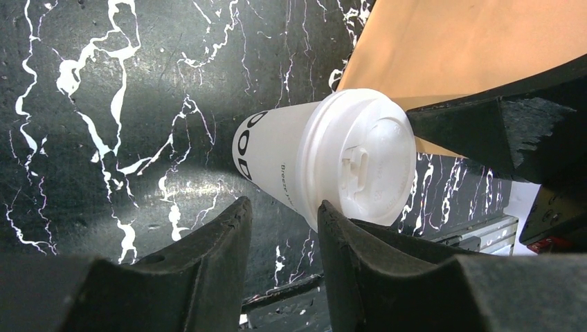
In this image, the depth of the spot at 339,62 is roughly twelve inches.
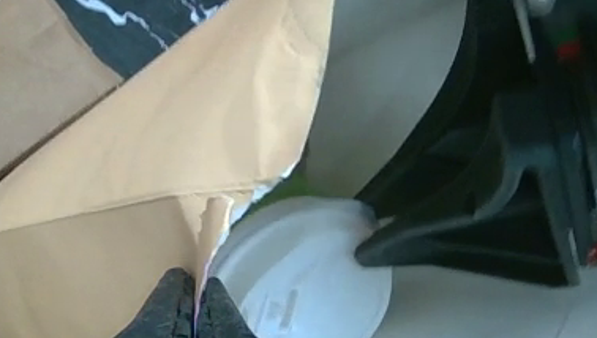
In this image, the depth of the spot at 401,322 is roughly twelve inches.
